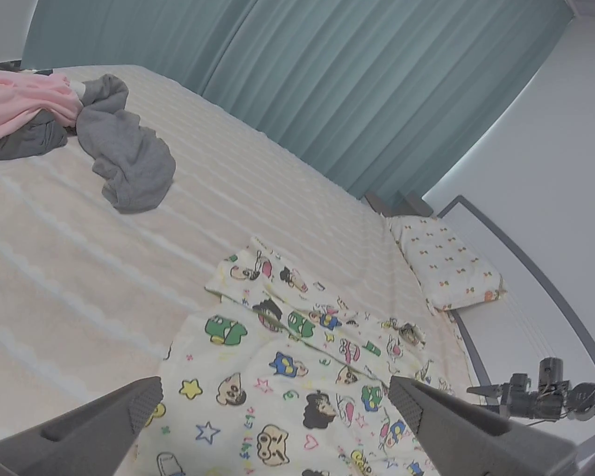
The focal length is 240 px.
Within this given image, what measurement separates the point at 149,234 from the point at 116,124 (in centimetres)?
24.6

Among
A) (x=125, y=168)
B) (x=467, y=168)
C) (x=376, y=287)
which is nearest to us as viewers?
(x=125, y=168)

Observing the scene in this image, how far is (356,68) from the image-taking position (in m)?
1.287

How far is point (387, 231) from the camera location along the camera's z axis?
1.249m

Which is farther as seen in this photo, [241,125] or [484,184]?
[484,184]

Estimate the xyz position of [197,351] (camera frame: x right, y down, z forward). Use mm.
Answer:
(-107, 122, 231)

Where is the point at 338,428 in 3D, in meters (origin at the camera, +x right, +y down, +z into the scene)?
(0.060, 0.250, 0.264)

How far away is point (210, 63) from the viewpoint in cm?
122.1

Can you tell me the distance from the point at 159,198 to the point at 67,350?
0.943 ft

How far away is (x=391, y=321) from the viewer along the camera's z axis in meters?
0.523

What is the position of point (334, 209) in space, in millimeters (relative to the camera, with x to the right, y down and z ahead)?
(147, -117, 975)

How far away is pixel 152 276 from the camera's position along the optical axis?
27.9 centimetres

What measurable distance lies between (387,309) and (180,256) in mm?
533

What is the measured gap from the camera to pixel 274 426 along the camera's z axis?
22.6cm

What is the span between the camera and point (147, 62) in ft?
3.866

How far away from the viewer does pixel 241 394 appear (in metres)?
0.232

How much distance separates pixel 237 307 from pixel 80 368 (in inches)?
7.86

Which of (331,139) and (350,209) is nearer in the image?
(350,209)

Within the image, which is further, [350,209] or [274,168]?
[350,209]

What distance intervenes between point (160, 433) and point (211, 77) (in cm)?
165.0

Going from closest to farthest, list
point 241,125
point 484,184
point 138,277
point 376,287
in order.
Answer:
point 138,277, point 376,287, point 241,125, point 484,184

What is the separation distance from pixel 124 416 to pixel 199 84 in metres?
1.672

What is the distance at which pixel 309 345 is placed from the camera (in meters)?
0.345
